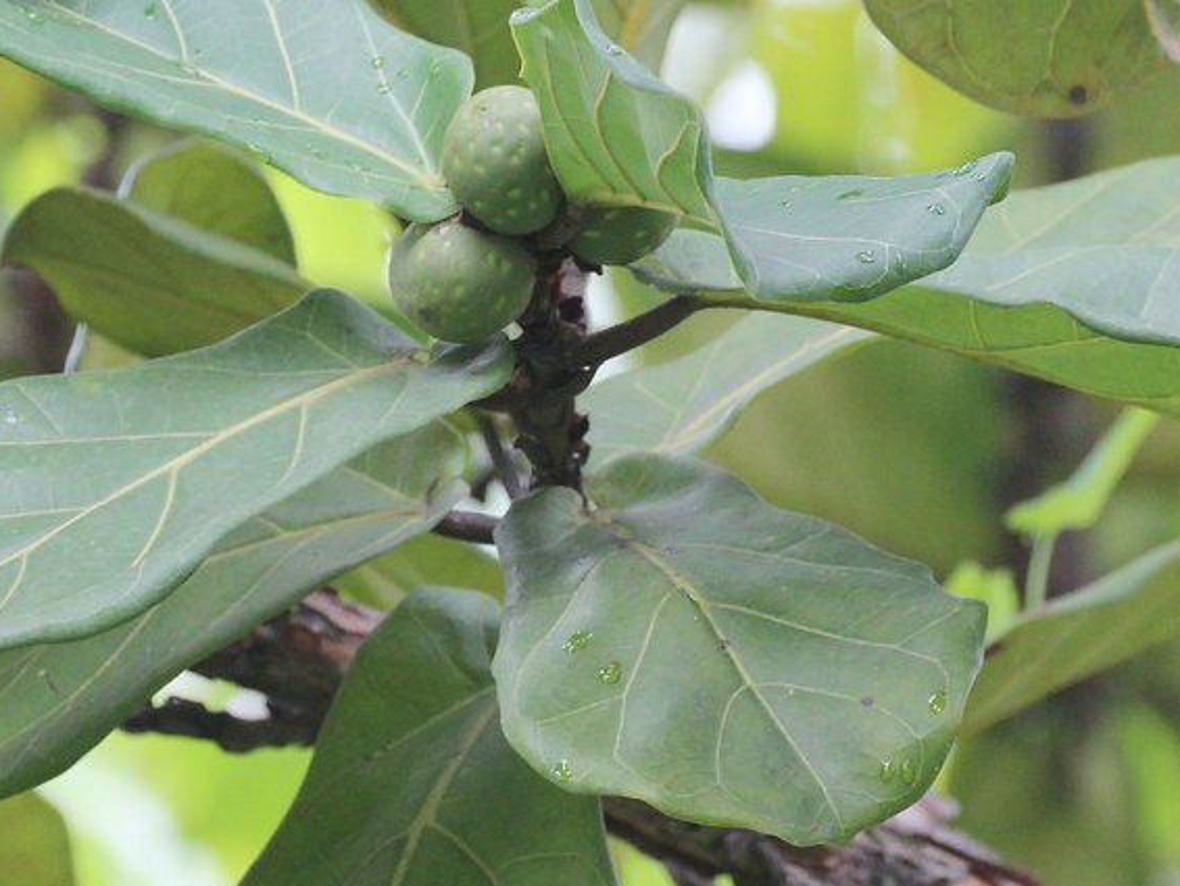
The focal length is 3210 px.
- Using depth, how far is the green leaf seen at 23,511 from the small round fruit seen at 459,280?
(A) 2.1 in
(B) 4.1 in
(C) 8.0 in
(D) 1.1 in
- (B) 4.1 in
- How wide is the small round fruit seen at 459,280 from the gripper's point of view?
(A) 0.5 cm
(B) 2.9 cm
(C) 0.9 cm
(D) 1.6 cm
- (B) 2.9 cm
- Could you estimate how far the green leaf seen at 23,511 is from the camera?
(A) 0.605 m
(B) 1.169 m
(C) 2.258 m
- (A) 0.605 m
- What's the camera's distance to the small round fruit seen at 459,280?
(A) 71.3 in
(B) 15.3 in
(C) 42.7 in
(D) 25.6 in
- (D) 25.6 in
